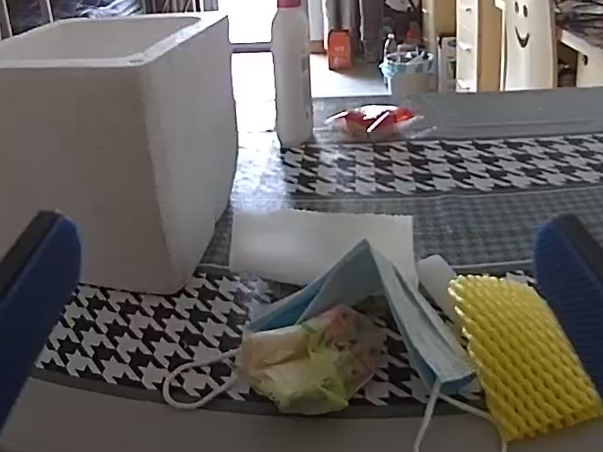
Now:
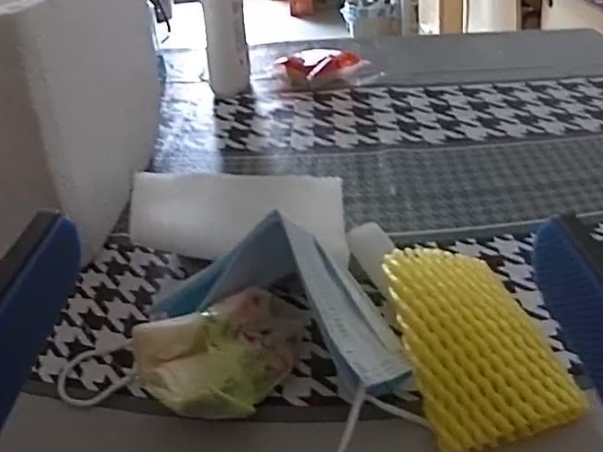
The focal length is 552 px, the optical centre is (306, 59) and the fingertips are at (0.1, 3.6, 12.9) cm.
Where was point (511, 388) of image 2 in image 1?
[558, 384]
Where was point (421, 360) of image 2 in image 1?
[484, 363]
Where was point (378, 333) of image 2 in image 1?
[448, 342]
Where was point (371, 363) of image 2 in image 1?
[445, 365]
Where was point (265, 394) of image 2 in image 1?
[351, 395]
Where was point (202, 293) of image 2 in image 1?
[299, 310]
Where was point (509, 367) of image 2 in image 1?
[556, 367]
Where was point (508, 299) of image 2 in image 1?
[553, 316]
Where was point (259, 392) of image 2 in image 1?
[348, 392]
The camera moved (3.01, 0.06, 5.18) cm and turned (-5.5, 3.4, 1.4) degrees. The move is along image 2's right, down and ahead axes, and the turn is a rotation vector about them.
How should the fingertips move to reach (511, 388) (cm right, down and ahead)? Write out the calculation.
Match in image 1: (558, 384)
Lens distortion: too large to triangulate
Depth by eye ~ 18.8 cm
Right of the camera ~ 8.5 cm
Down from the camera ~ 13.7 cm
Offset = (right, down, depth) - fingertips = (8.5, 13.7, 18.8) - (0.1, 3.6, 12.9) = (8.4, 10.1, 5.9) cm
Between the fingers? no
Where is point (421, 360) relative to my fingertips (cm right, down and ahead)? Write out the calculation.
Match in image 1: (484, 363)
Lens distortion: too large to triangulate
Depth by eye ~ 20.7 cm
Right of the camera ~ 4.9 cm
Down from the camera ~ 12.9 cm
Offset = (right, down, depth) - fingertips = (4.9, 12.9, 20.7) - (0.1, 3.6, 12.9) = (4.8, 9.3, 7.8) cm
Between the fingers? no
